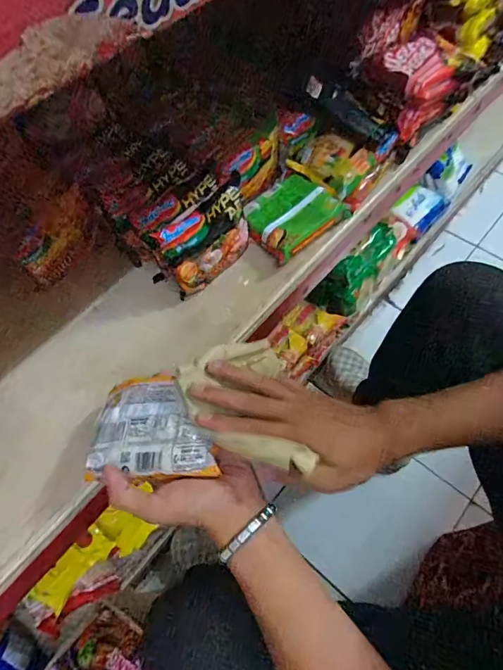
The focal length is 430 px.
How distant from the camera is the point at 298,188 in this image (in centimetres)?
60.0

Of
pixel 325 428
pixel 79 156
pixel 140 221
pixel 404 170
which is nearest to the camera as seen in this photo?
pixel 325 428

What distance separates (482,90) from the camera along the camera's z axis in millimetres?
739

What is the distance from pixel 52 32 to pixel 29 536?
1.405 feet

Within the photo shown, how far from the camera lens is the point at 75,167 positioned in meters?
0.565

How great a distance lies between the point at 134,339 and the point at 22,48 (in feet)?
1.267

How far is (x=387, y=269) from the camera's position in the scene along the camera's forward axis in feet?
3.361

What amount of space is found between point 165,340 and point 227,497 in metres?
0.229

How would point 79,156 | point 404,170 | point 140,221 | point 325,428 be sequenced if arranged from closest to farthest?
point 325,428
point 140,221
point 79,156
point 404,170

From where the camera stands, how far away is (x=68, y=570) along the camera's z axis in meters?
0.529

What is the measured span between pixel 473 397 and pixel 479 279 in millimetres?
206

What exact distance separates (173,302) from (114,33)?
0.376 meters

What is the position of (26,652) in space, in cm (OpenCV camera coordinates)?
(-36.1, 50.9, 69.0)

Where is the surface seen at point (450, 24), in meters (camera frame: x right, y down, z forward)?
(0.286, -0.445, 0.616)

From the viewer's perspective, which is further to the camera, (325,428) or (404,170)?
(404,170)

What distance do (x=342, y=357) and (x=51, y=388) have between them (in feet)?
2.092

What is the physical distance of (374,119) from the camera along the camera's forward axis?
59.2 centimetres

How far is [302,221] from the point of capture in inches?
22.32

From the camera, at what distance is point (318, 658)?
301 mm

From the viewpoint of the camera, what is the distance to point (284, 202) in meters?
0.593

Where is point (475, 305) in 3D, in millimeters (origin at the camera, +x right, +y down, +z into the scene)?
(294, -39, 563)

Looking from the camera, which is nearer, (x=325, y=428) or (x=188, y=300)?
(x=325, y=428)

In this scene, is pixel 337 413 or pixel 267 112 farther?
pixel 267 112
